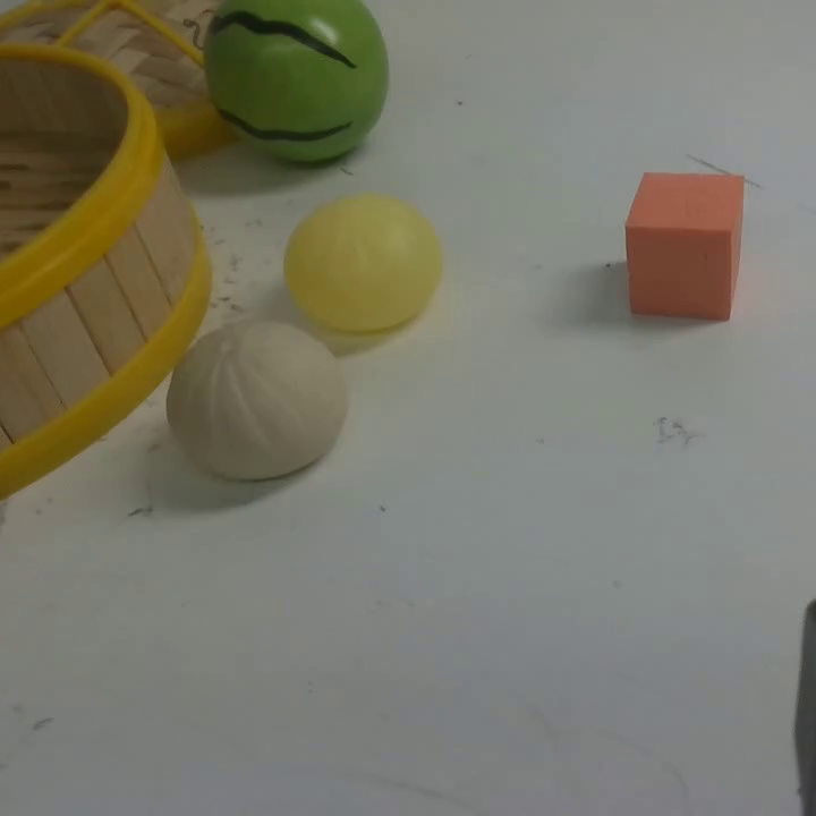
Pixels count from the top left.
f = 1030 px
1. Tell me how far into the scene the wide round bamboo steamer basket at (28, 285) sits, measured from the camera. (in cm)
29.7 centimeters
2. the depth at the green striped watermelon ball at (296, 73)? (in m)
0.410 meters
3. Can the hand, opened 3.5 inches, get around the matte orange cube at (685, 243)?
yep
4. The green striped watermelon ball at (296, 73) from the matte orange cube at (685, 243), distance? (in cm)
18.4 centimeters
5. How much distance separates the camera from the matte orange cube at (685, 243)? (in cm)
32.8 centimeters
